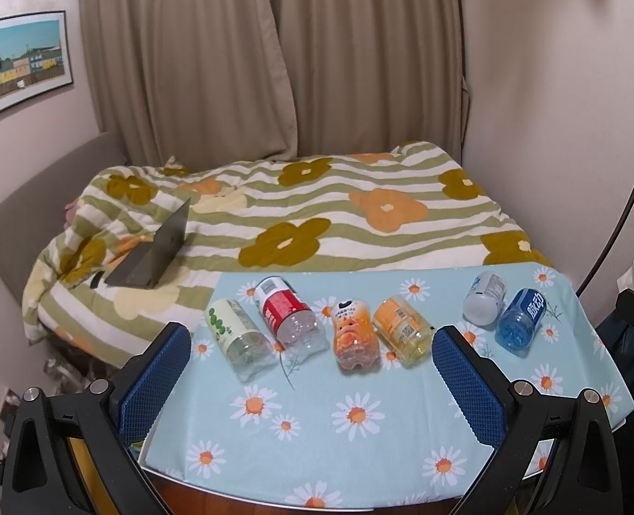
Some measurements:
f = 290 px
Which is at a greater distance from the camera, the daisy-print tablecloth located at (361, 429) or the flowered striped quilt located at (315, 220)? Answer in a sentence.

Of the daisy-print tablecloth located at (361, 429) and the flowered striped quilt located at (315, 220), the one sitting further away is the flowered striped quilt.

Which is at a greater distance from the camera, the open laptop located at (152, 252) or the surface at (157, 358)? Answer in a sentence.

Of the open laptop located at (152, 252) and the surface at (157, 358), the one sitting further away is the open laptop located at (152, 252).

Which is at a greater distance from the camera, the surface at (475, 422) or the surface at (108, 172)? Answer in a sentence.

Of the surface at (475, 422) and the surface at (108, 172), the one sitting further away is the surface at (108, 172).

